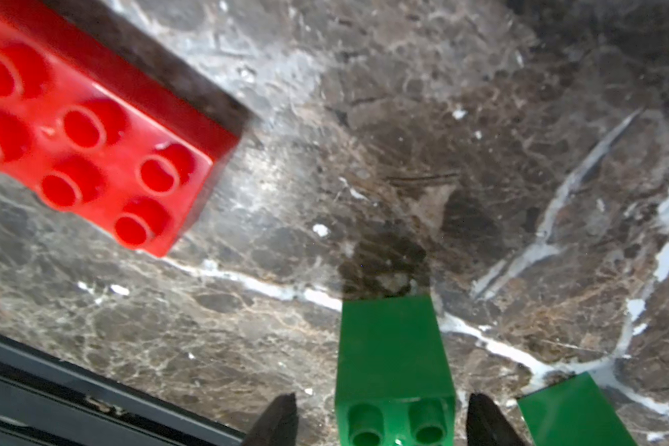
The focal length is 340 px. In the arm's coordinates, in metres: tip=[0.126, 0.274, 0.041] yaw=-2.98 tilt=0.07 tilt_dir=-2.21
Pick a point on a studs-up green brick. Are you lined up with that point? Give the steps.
Studs-up green brick: pixel (395, 388)
Going straight down, the gripper lands at: (381, 410)
Gap right in the picture ~ 0.003 m
Gap up in the picture ~ 0.011 m
Picture right, in the arm's axes = (cos(yaw), sin(yaw)) = (cos(-2.98), sin(-2.98)) = (-0.987, -0.161)
Picture up, in the arm's axes = (-sin(yaw), cos(yaw)) = (0.161, -0.987)
Move = gap right * picture right + gap up * picture up = 0.003 * (-0.987, -0.161) + 0.011 * (0.161, -0.987) = (-0.001, -0.011) m
New position = tip + move = (0.126, 0.274) + (-0.001, -0.011) = (0.125, 0.263) m
Length of the move = sqrt((-0.001)**2 + (-0.011)**2) = 0.011 m
Lined up (within 0.02 m)? 0.011 < 0.02, so yes
